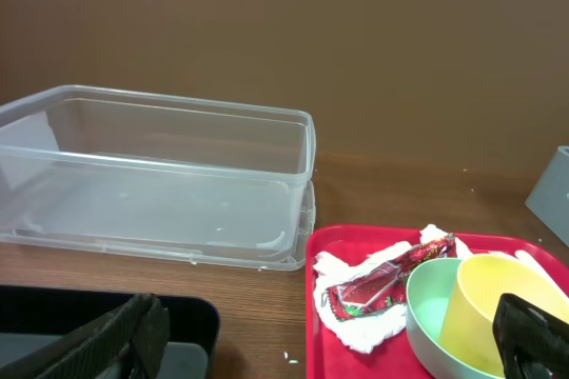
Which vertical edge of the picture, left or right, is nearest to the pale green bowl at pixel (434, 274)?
right

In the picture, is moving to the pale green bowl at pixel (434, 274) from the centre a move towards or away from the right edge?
towards

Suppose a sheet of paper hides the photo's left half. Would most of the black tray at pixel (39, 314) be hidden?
yes

